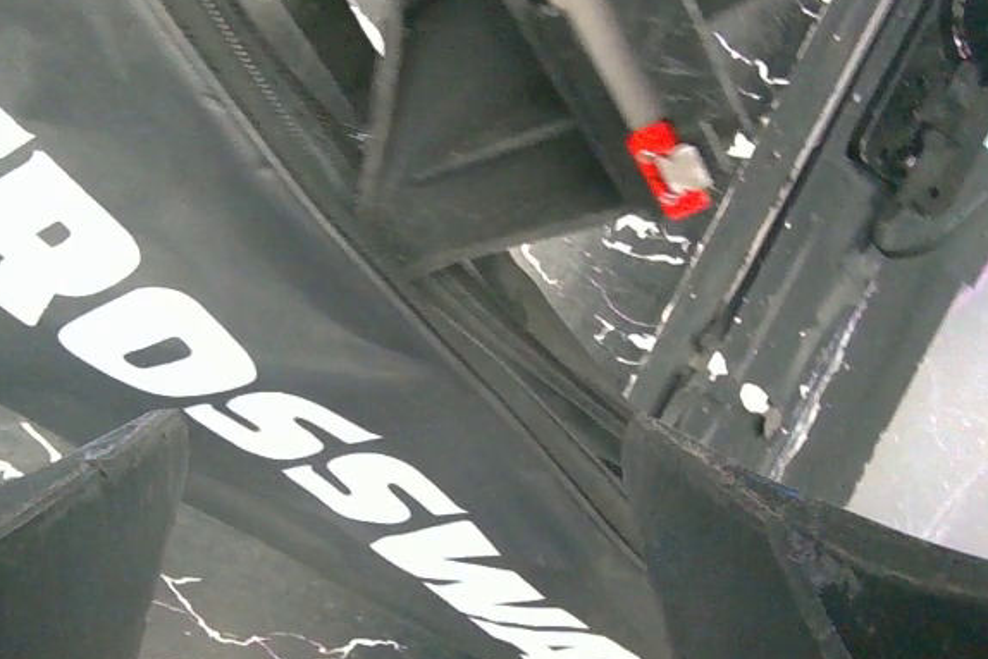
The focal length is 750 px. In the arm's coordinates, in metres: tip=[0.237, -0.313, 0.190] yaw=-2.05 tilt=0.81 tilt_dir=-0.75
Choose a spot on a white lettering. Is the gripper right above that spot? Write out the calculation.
White lettering: at (33, 200)
Spot straight below the gripper: (337, 374)
Error right in the image ~ -0.084 m
Error up in the image ~ 0.050 m
Image right, in the arm's axes = (cos(yaw), sin(yaw)) = (cos(-2.05), sin(-2.05)) = (-0.461, -0.887)
Image up, in the arm's axes = (-sin(yaw), cos(yaw)) = (0.887, -0.461)
Move = error right * image right + error up * image up = -0.084 * (-0.461, -0.887) + 0.050 * (0.887, -0.461) = (0.083, 0.051) m
Target = tip + move = (0.237, -0.313) + (0.083, 0.051) = (0.320, -0.262) m
Distance to move = sqrt(0.083**2 + 0.051**2) = 0.097 m
Lined up (within 0.02 m)? 0.097 >= 0.02, so no
